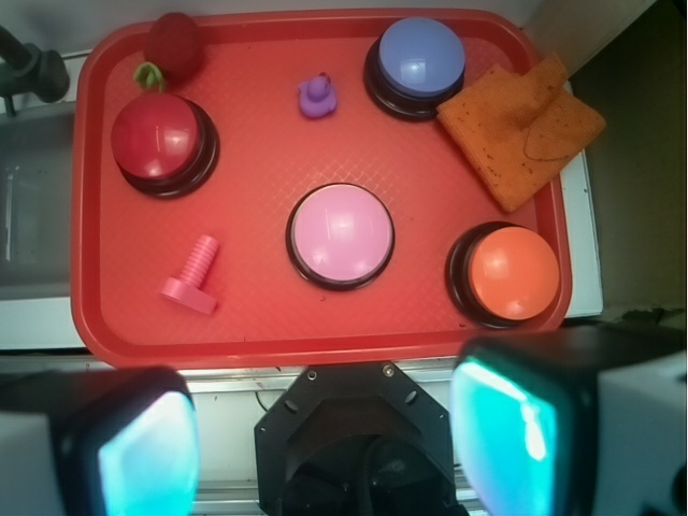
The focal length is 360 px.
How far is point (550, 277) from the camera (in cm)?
25.5
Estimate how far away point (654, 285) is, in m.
0.253
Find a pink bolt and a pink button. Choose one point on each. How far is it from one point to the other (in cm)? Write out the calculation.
Pink bolt: pixel (194, 274), depth ≈ 26.5 cm
Pink button: pixel (339, 234), depth ≈ 25.5 cm
Gap across the image ≈ 11.2 cm
Depth gap = 26.5 - 25.5 = 1.0 cm
Total distance = √(gap across the image² + depth gap²) = √(11.2² + 1.0²) = 11.2 cm
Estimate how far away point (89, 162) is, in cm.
28.0
